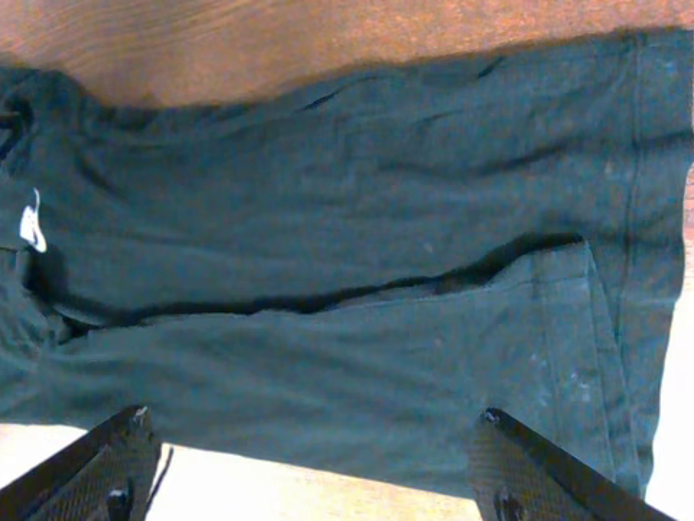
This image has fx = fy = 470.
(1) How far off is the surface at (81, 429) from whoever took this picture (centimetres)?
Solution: Roughly 35.0 cm
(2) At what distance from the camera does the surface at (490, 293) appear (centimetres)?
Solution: Roughly 26.8 cm
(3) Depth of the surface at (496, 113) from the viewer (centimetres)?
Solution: Roughly 26.3 cm
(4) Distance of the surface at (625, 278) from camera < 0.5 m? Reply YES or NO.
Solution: YES
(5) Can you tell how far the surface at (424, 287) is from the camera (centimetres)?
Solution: Roughly 27.8 cm
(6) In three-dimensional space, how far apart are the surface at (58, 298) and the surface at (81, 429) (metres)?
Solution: Roughly 0.104 m
